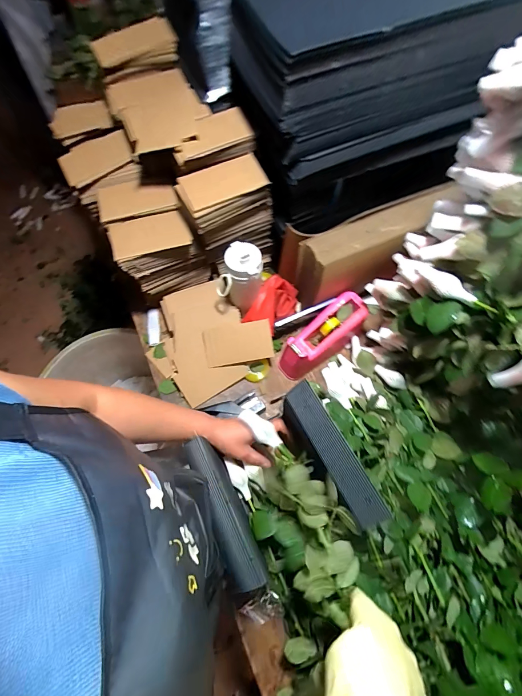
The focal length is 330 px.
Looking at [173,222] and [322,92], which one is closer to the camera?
[322,92]

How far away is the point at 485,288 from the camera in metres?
0.435

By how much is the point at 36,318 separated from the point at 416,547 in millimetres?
1925

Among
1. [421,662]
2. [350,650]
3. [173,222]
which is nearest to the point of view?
[350,650]

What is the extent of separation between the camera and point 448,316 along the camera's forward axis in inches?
17.85

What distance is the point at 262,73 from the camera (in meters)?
0.584

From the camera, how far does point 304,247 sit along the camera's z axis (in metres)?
0.596

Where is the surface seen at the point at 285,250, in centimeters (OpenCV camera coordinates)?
(5.1, -20.5, 68.4)

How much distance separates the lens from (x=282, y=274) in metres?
0.750

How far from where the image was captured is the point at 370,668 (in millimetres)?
324

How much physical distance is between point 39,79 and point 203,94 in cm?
124.5

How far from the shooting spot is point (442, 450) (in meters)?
0.555

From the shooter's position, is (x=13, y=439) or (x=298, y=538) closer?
(x=13, y=439)

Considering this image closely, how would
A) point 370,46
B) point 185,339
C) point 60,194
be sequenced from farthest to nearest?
1. point 60,194
2. point 185,339
3. point 370,46

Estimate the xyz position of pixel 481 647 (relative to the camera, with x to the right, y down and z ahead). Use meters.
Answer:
(0.287, 0.389, 0.425)

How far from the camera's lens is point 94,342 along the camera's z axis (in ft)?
4.150

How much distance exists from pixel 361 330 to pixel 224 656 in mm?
1274

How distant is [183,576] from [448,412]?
1.598 ft

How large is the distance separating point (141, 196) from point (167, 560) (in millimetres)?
619

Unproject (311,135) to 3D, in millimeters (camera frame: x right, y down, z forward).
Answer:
(75, -317, 488)

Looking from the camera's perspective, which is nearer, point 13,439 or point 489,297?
point 13,439

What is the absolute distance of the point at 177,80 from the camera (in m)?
0.637

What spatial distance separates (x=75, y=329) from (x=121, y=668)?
5.644ft
